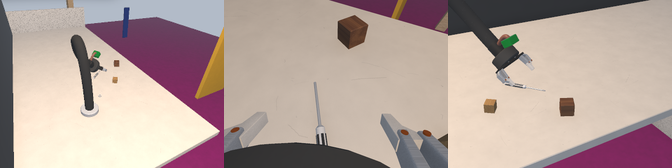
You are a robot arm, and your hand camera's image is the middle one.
Input: hey which is further back, the screwdriver seen at <320, 128> or the spot at <233, 27>
Output: the spot at <233, 27>
Input: Depth reading at the cube seen at <351, 31>, in centimetres?
Output: 19.0cm
Input: I'd like to know which is nearer the camera: the spot at <303, 1> or the spot at <318, 40>.
Output: the spot at <318, 40>
Input: For my depth test, please say which of the spot at <359, 92> and the spot at <407, 43> is the farther object.
Output: the spot at <407, 43>
Input: Estimate how far from the lens the spot at <417, 63> is. Answer in centimetres.
Output: 20.2cm
Input: Find out if the spot at <315, 82> is farther than 9.4cm from the camera
(yes/no)
Output: yes
